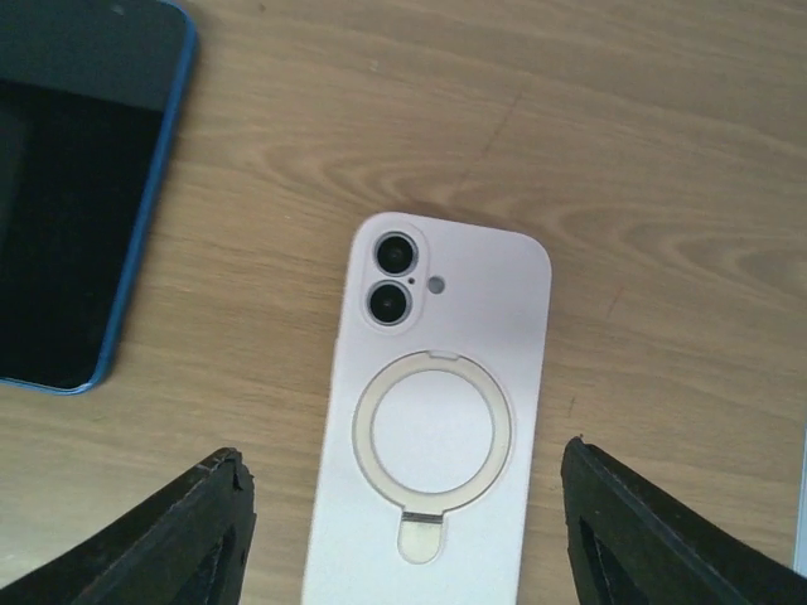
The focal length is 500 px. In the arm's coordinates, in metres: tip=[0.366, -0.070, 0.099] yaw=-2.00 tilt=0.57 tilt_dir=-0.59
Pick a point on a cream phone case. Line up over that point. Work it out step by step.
Cream phone case: at (424, 482)
Spot straight below the gripper: (386, 422)
Error right in the image ≈ 0.013 m
Error up in the image ≈ -0.021 m
Image right, in the arm's axes = (cos(yaw), sin(yaw)) = (cos(-2.00), sin(-2.00)) = (-0.416, -0.909)
Image up, in the arm's axes = (-sin(yaw), cos(yaw)) = (0.909, -0.416)
Move = error right × image right + error up × image up = 0.013 × (-0.416, -0.909) + (-0.021) × (0.909, -0.416) = (-0.024, -0.003) m
New position = tip + move = (0.366, -0.070) + (-0.024, -0.003) = (0.342, -0.073) m
Distance to move = √((-0.024)² + (-0.003)²) = 0.024 m
Lined up already (within 0.02 m)? 0.024 ≥ 0.02, so no
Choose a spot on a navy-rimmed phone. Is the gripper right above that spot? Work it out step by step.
Navy-rimmed phone: at (93, 69)
Spot straight below the gripper: (386, 422)
Error right in the image ≈ -0.106 m
Error up in the image ≈ 0.128 m
Image right, in the arm's axes = (cos(yaw), sin(yaw)) = (cos(-2.00), sin(-2.00)) = (-0.416, -0.909)
Image up, in the arm's axes = (-sin(yaw), cos(yaw)) = (0.909, -0.416)
Move = error right × image right + error up × image up = -0.106 × (-0.416, -0.909) + 0.128 × (0.909, -0.416) = (0.160, 0.043) m
New position = tip + move = (0.366, -0.070) + (0.160, 0.043) = (0.526, -0.027) m
Distance to move = √(0.160² + 0.043²) = 0.166 m
Lined up (within 0.02 m)? 0.166 ≥ 0.02, so no
